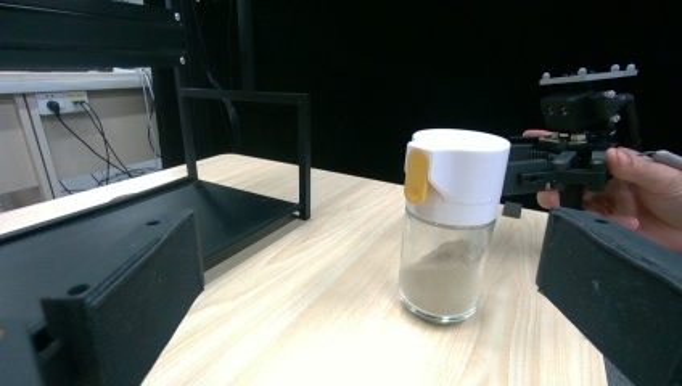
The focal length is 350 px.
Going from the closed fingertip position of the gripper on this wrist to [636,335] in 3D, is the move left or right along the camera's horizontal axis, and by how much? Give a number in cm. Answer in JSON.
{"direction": "right", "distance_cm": 4.7}

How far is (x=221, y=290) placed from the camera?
9.97 inches

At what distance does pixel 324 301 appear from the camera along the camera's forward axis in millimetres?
243

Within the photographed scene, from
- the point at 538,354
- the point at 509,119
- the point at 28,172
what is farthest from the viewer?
the point at 28,172

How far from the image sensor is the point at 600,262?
7.4 centimetres

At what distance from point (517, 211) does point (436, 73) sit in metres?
0.596

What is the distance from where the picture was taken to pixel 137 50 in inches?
13.68

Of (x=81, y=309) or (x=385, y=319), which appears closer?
(x=81, y=309)

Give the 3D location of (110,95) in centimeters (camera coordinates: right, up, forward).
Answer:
(-91.1, 38.7, 136.7)

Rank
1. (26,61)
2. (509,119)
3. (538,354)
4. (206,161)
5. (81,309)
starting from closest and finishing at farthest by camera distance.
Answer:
(81,309) < (538,354) < (26,61) < (206,161) < (509,119)

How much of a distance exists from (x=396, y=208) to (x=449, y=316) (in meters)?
0.193

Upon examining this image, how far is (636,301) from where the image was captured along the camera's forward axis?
0.066 m

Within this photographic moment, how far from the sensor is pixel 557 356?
198 mm

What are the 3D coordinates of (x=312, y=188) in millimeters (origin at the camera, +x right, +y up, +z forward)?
(-37, 6, 454)

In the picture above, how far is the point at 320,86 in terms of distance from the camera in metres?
1.073

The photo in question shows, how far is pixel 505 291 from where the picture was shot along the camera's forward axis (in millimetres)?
254

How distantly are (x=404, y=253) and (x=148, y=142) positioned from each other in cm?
159.1

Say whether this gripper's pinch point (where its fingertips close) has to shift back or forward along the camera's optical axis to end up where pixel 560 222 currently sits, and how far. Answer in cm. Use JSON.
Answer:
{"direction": "back", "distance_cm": 2.8}

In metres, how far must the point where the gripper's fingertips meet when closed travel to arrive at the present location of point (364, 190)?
0.340

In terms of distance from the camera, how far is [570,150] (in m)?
0.281

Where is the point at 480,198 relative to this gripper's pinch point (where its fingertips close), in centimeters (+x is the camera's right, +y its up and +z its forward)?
(6.5, 0.5, 7.3)

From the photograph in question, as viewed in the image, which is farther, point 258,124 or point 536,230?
point 258,124

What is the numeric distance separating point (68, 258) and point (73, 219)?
0.258 feet

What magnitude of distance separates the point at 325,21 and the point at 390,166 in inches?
18.17

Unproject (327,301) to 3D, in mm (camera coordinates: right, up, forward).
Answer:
(-10, -75, 243)

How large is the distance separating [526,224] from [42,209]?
1.737ft

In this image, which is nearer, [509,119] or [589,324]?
[589,324]
